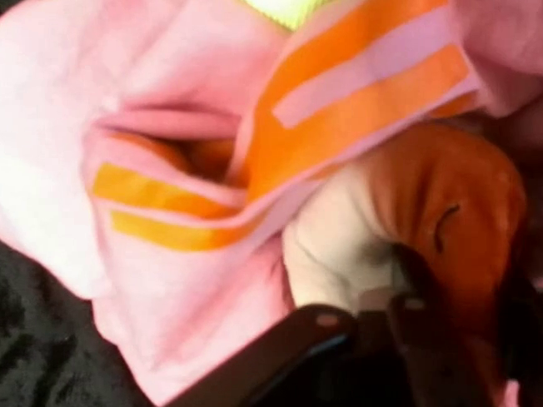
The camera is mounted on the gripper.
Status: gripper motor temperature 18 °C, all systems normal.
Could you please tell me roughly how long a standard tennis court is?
A standard tennis court is about 23.8 metres long.
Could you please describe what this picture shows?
A dark gripper is close to a soft orange and cream item with a small black curved line on it, beside pink fabric with orange stripes, with a dark surface at the lower left.
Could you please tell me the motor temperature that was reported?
18 °C.
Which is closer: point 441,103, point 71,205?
Point 441,103.
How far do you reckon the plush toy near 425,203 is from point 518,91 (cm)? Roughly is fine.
4 centimetres.
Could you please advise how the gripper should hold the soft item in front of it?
Gently, with a light squeeze.
